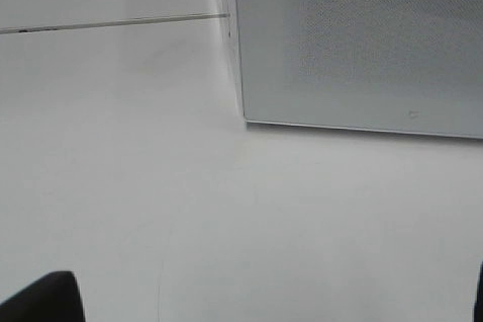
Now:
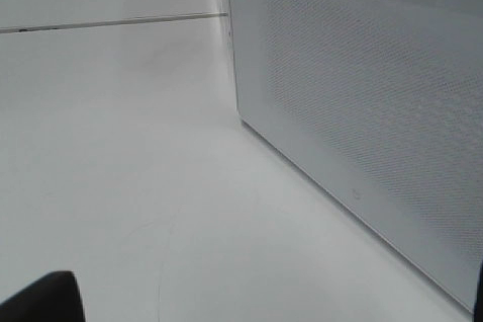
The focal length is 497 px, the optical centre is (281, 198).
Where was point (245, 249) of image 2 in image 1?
[244, 248]
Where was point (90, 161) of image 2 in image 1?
[90, 161]
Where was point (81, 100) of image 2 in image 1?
[81, 100]
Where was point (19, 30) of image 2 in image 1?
[19, 31]
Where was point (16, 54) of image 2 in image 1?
[16, 54]
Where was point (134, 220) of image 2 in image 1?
[134, 219]
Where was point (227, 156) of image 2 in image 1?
[227, 156]
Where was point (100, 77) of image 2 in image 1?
[100, 77]
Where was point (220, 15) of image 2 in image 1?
[220, 16]
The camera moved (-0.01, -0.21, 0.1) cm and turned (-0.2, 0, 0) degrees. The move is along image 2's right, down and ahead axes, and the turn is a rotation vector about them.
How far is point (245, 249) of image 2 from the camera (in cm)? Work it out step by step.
Match in image 1: (244, 248)
Lens distortion: small
With the camera's turn undone = (244, 248) rotated by (0.2, 0, 0) degrees = (244, 246)
Parallax in y = 246 − 249 = -3 px, too small to triangulate
Depth by eye ≈ 43.6 cm
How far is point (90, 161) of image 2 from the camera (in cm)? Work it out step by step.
Match in image 1: (90, 161)
Lens distortion: small
With the camera's turn undone = (90, 161) rotated by (0.2, 0, 0) degrees = (90, 159)
Parallax in y = 159 − 161 = -2 px, too small to triangulate
Depth by eye ≈ 50.9 cm
